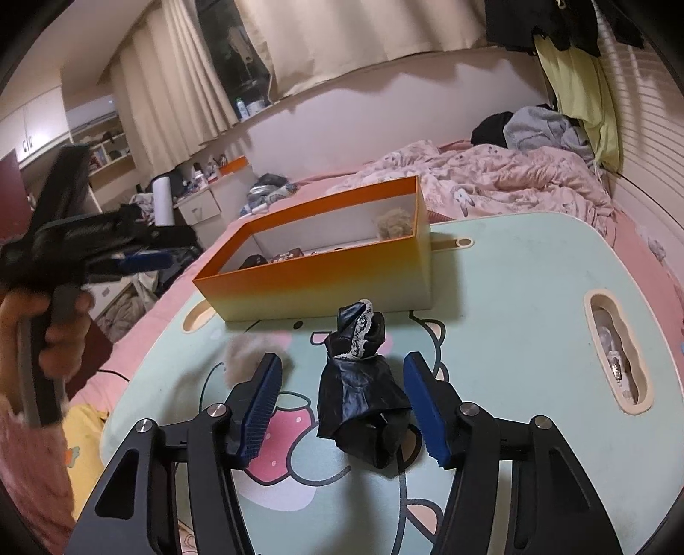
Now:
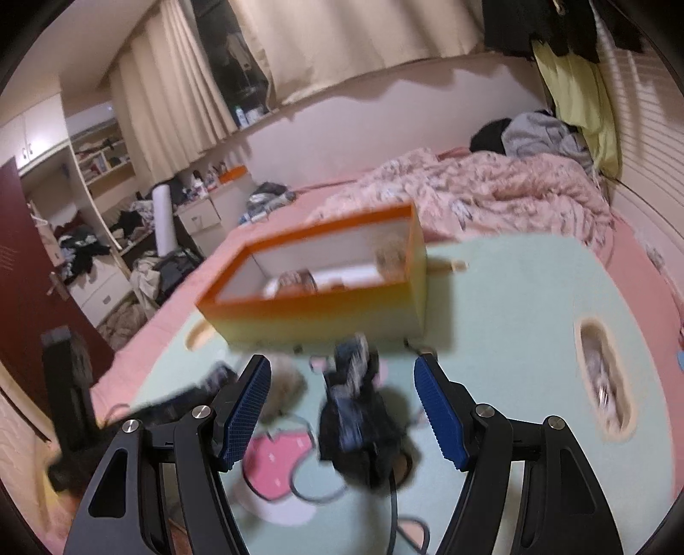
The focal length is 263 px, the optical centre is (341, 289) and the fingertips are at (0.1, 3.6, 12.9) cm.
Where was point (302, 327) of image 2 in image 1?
[304, 300]
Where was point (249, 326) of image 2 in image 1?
[249, 303]
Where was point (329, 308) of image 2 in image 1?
[331, 279]
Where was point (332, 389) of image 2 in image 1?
[334, 358]
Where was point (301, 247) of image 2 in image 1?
[302, 224]
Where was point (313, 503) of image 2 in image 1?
[312, 485]
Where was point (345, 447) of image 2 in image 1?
[348, 416]
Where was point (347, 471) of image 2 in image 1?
[351, 450]
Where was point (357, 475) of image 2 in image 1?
[362, 454]
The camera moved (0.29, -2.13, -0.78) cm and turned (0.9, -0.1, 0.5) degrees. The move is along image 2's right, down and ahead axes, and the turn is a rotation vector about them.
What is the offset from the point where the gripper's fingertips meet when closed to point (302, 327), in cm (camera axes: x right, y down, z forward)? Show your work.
Match in image 1: (304, 300)
Lens distortion: small
Without the rotation = (304, 300) rotated by (-0.9, 0.1, -0.5) degrees = (305, 304)
Shift in y = 304 - 327 = -23 px
Pixels from centre = 304 - 289 = 15 px
Depth = (focal length * move down - pixels from centre * move ahead) / shift = (263 * (-2.13) - 15 * (-0.78)) / (-23) = (-560.19 - (-11.7)) / (-23) = -548.49 / (-23) = 23.8 cm
Right of the camera = (x - centre x) * depth / focal length = (302 - 341) * 23.8 / 263 = -3.5 cm
Down from the camera = (y - centre y) * depth / focal length = (327 - 289) * 23.8 / 263 = 3.4 cm
Offset = (right, down, depth) - fingertips = (-3.5, 3.4, 23.8) - (0.1, 3.6, 12.9) = (-3.6, -0.2, 10.9) cm
Between the fingers? no
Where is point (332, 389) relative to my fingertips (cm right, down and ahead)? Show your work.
Match in image 1: (334, 358)
Lens distortion: too large to triangulate
Depth by eye ≈ 14.1 cm
Right of the camera ≈ -0.5 cm
Down from the camera ≈ 5.7 cm
Offset = (right, down, depth) - fingertips = (-0.5, 5.7, 14.1) - (0.1, 3.6, 12.9) = (-0.6, 2.1, 1.2) cm
Between the fingers? no
